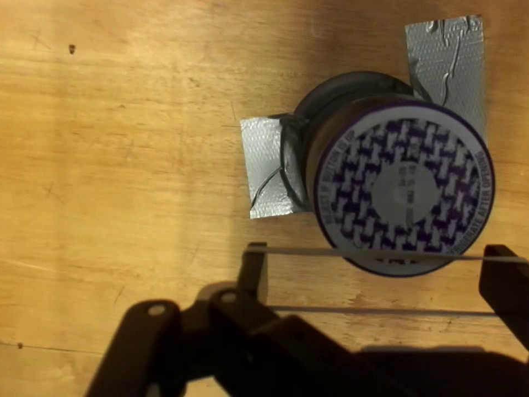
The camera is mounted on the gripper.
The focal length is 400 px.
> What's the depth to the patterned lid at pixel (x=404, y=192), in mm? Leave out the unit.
152
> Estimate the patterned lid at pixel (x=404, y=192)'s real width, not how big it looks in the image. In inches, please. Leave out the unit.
2.6
